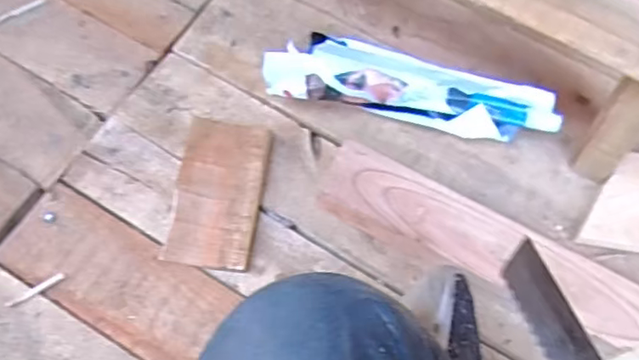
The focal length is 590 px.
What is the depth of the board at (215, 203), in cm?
52.3
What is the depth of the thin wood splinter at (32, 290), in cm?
49.0
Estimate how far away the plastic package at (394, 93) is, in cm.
55.1
